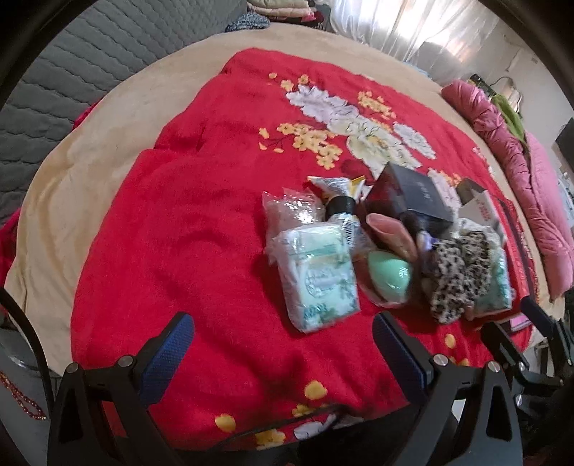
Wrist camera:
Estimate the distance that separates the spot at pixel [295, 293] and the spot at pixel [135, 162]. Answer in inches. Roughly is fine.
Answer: It comes to 9 in.
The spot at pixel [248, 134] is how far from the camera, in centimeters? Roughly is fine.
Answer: I'd estimate 25 cm.
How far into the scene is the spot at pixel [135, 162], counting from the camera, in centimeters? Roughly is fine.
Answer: 19 cm or so.
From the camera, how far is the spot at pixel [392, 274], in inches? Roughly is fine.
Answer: That's 7 in.
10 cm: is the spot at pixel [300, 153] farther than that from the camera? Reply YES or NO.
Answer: YES
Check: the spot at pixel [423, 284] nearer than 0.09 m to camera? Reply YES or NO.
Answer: NO
